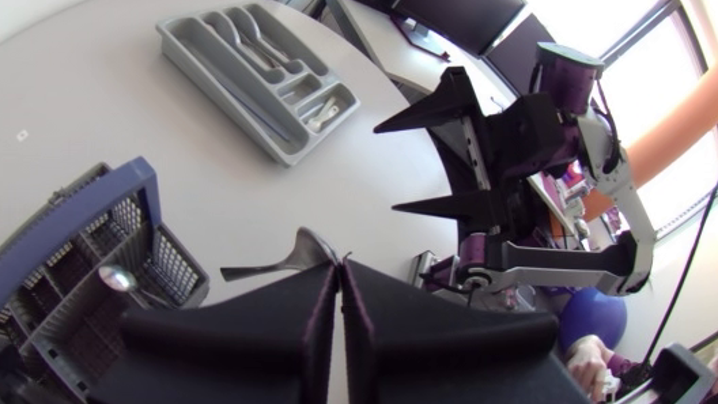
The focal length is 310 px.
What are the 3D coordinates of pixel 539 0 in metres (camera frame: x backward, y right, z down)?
(-1.523, 1.284, -1.354)

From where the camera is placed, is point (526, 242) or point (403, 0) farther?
point (526, 242)

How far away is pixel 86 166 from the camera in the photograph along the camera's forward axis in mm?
280

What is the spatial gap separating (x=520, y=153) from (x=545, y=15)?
220.7cm

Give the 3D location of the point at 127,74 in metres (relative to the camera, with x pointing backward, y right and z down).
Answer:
(-0.369, -0.380, -0.207)

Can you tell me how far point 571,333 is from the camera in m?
2.025

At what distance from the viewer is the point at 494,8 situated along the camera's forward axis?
114.6 centimetres

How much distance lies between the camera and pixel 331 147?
0.569 metres

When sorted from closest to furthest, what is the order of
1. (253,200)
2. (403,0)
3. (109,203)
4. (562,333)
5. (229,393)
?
(229,393) < (109,203) < (253,200) < (403,0) < (562,333)

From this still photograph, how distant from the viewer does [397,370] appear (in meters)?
0.040

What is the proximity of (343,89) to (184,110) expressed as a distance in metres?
0.344

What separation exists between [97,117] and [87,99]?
0.142ft

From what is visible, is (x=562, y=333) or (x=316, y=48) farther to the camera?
(x=562, y=333)

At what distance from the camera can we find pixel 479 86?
148.4 cm

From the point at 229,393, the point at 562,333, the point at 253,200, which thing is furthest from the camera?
the point at 562,333

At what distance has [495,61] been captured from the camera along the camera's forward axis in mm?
1430

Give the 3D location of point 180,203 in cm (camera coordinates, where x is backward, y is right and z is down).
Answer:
(-35.1, -23.0, 0.4)

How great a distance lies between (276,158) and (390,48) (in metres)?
0.802

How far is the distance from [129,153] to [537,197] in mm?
2001

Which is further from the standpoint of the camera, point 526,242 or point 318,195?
point 526,242

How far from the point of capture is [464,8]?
109.7 centimetres

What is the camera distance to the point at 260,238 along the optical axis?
400 millimetres

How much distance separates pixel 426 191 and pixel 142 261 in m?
0.578
